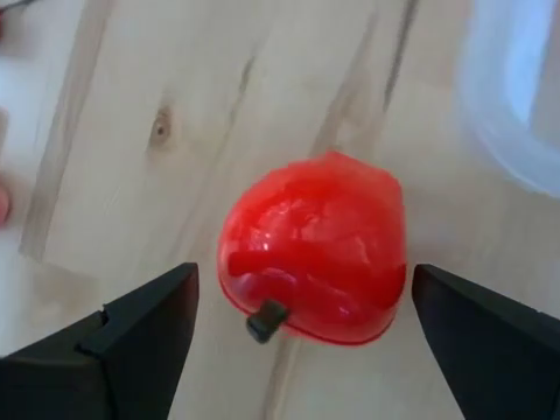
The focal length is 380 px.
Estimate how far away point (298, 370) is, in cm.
14.7
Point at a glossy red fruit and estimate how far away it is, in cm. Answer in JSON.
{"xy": [312, 245], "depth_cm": 9.6}
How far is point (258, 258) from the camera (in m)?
0.099
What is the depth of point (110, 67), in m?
0.156
